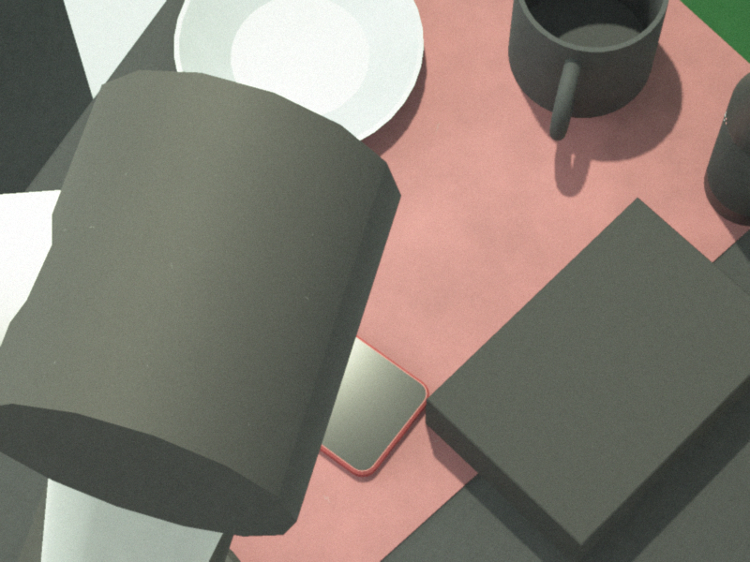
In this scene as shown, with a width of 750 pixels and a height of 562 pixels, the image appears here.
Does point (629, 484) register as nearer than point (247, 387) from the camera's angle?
No

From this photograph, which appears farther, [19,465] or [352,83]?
[352,83]

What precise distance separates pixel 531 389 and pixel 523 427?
23 millimetres

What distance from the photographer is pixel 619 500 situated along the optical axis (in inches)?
45.01

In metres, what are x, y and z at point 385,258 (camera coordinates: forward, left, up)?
(1.247, -0.006, 0.014)

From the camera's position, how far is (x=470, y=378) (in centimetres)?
117.0

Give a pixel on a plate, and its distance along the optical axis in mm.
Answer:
[309, 52], 1293 mm

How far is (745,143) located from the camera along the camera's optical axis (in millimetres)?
1162

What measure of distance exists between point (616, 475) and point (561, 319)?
3.79 inches

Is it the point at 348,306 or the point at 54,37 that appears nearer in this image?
the point at 348,306

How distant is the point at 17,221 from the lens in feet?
1.95

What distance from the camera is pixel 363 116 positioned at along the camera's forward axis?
1.26 metres

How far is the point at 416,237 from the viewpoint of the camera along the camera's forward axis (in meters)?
1.25

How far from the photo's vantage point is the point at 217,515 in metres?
0.60

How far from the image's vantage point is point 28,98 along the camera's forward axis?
181.8cm

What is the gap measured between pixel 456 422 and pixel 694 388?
13.6cm

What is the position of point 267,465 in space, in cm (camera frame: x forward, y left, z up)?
(56.1, 2.9, -5.0)

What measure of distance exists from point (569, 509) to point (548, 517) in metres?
0.01
